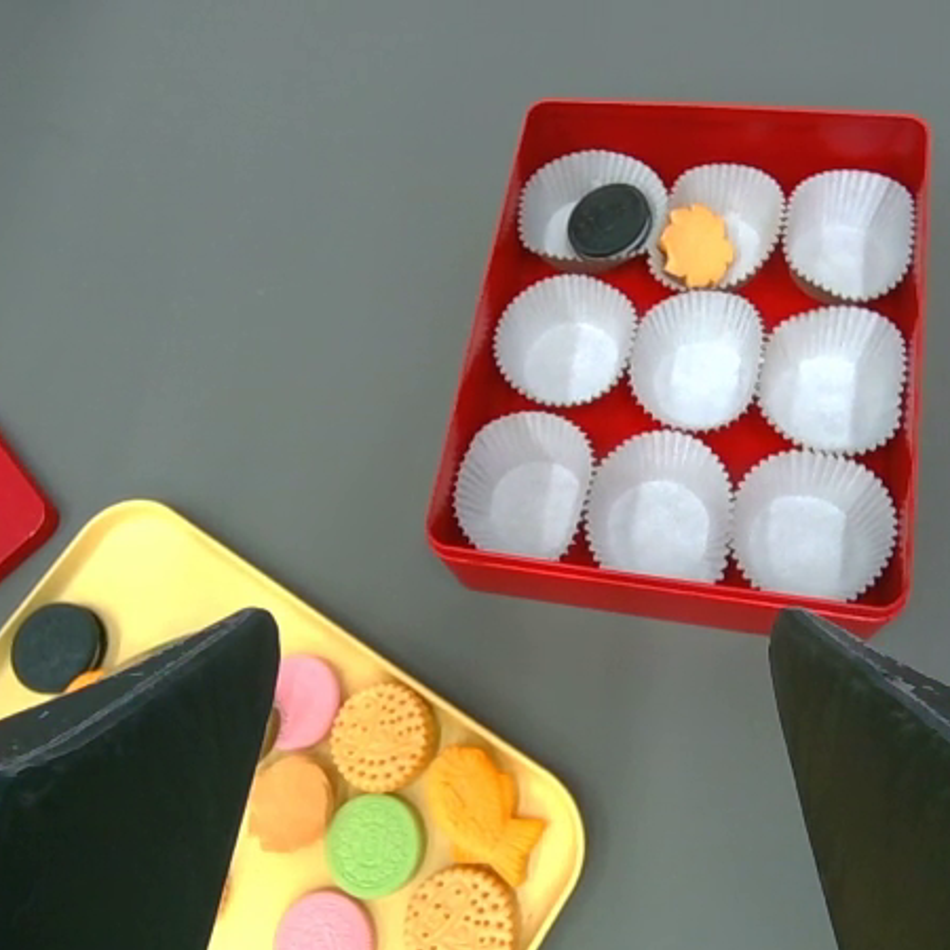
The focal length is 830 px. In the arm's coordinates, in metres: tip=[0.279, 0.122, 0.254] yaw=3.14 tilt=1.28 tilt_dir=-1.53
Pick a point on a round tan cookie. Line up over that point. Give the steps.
Round tan cookie: at (461, 934)
Where the gripper would land: (605, 766)
Offset right in the picture: about -0.061 m
Offset up in the picture: about -0.067 m
Picture right, in the arm's axes = (cos(yaw), sin(yaw)) = (cos(3.14), sin(3.14)) = (-1.000, 0.002)
Picture up, in the arm's axes = (-sin(yaw), cos(yaw)) = (-0.002, -1.000)
Move = offset right * picture right + offset up * picture up = -0.061 * (-1.000, 0.002) + (-0.067) * (-0.002, -1.000) = (0.061, 0.067) m
New position = tip + move = (0.279, 0.122) + (0.061, 0.067) = (0.340, 0.189) m
Distance to move = sqrt(0.061^2 + 0.067^2) = 0.091 m
Already lined up (within 0.02 m)? 0.091 >= 0.02, so no
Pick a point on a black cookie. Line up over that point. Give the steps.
Black cookie: at (62, 638)
Where the gripper would land: (605, 766)
Offset right in the picture: about -0.268 m
Offset up in the picture: about 0.063 m
Picture right, in the arm's axes = (cos(yaw), sin(yaw)) = (cos(3.14), sin(3.14)) = (-1.000, 0.002)
Picture up, in the arm's axes = (-sin(yaw), cos(yaw)) = (-0.002, -1.000)
Move = offset right * picture right + offset up * picture up = -0.268 * (-1.000, 0.002) + 0.063 * (-0.002, -1.000) = (0.268, -0.064) m
New position = tip + move = (0.279, 0.122) + (0.268, -0.064) = (0.547, 0.058) m
Distance to move = sqrt(0.268^2 + (-0.064)^2) = 0.276 m
Already lined up (within 0.02 m)? 0.276 >= 0.02, so no
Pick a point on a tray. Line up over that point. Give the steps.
Tray: at (142, 564)
Where the gripper would land: (605, 766)
Offset right in the picture: about -0.238 m
Offset up in the picture: about 0.105 m
Picture right, in the arm's axes = (cos(yaw), sin(yaw)) = (cos(3.14), sin(3.14)) = (-1.000, 0.002)
Picture up, in the arm's axes = (-sin(yaw), cos(yaw)) = (-0.002, -1.000)
Move = offset right * picture right + offset up * picture up = -0.238 * (-1.000, 0.002) + 0.105 * (-0.002, -1.000) = (0.238, -0.105) m
New position = tip + move = (0.279, 0.122) + (0.238, -0.105) = (0.517, 0.017) m
Distance to move = sqrt(0.238^2 + (-0.105)^2) = 0.260 m
Already lined up (within 0.02 m)? 0.260 >= 0.02, so no
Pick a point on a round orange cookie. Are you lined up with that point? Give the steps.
Round orange cookie: at (292, 790)
Where the gripper would land: (605, 766)
Offset right in the picture: about -0.139 m
Offset up in the picture: about -0.010 m
Picture right, in the arm's axes = (cos(yaw), sin(yaw)) = (cos(3.14), sin(3.14)) = (-1.000, 0.002)
Picture up, in the arm's axes = (-sin(yaw), cos(yaw)) = (-0.002, -1.000)
Move = offset right * picture right + offset up * picture up = -0.139 * (-1.000, 0.002) + (-0.010) * (-0.002, -1.000) = (0.139, 0.010) m
New position = tip + move = (0.279, 0.122) + (0.139, 0.010) = (0.418, 0.132) m
Distance to move = sqrt(0.139^2 + 0.010^2) = 0.139 m
Lined up (within 0.02 m)? 0.139 >= 0.02, so no
